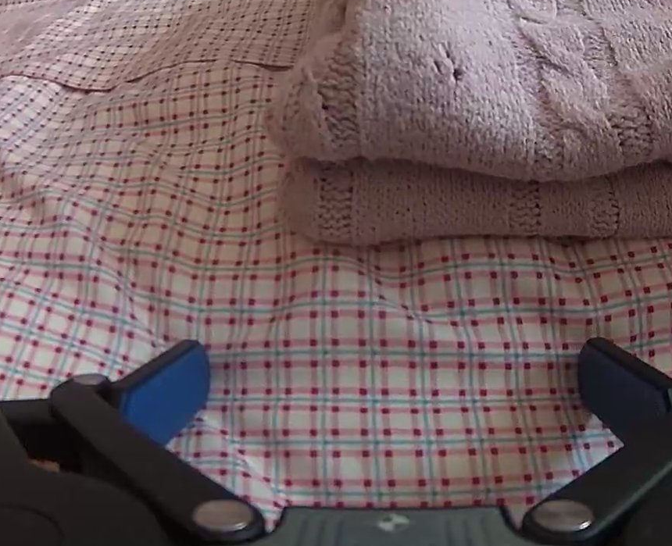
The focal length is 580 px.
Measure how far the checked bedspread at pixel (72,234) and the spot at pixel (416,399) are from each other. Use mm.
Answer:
Approx. 109 mm
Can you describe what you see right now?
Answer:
My open gripper is over a checked cloth, with a folded, pinkish-mauve cable-knit item lying on it toward the upper right.
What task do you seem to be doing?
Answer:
Folding or handling knitwear
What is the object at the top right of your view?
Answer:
A folded knitted garment, likely a sweater
